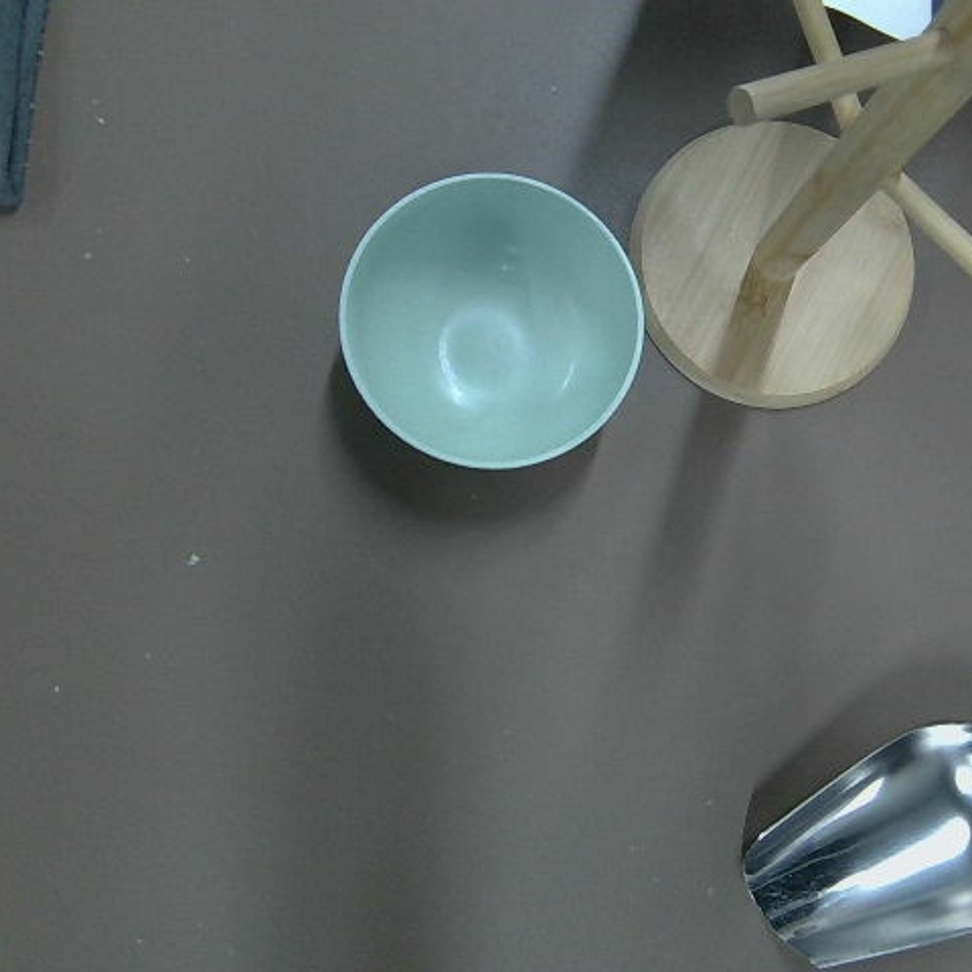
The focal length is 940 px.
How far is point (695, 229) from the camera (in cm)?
47.8
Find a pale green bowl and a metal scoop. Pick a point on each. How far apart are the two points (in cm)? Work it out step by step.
Pale green bowl: pixel (489, 325), depth ≈ 46.2 cm
Metal scoop: pixel (912, 839), depth ≈ 45.2 cm
Offset in the image plane ≈ 32.4 cm
Depth offset = 46.2 − 45.2 = 1.0 cm
Total distance = √(offset in the image plane² + depth offset²) = √(32.4² + 1.0²) = 32.4 cm
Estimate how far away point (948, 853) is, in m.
0.45
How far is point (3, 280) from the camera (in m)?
0.45
